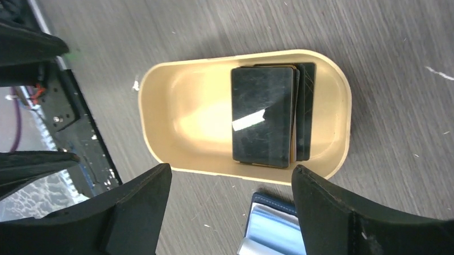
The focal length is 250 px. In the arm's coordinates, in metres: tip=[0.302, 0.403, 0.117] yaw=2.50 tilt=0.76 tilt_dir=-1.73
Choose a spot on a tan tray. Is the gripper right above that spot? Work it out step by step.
Tan tray: pixel (184, 93)
Where the gripper would land: (265, 142)
Offset right in the image ≈ -0.097 m
Offset up in the image ≈ 0.041 m
Image right, in the arm's axes = (cos(yaw), sin(yaw)) = (cos(2.50), sin(2.50)) = (-0.801, 0.598)
Image up, in the arm's axes = (-sin(yaw), cos(yaw)) = (-0.598, -0.801)
Move = offset right × image right + offset up × image up = -0.097 × (-0.801, 0.598) + 0.041 × (-0.598, -0.801) = (0.053, -0.091) m
Target = tip + move = (0.302, 0.403) + (0.053, -0.091) = (0.355, 0.312) m
Distance to move = √(0.053² + (-0.091)²) = 0.105 m
Lined up (within 0.02 m)? 0.105 ≥ 0.02, so no
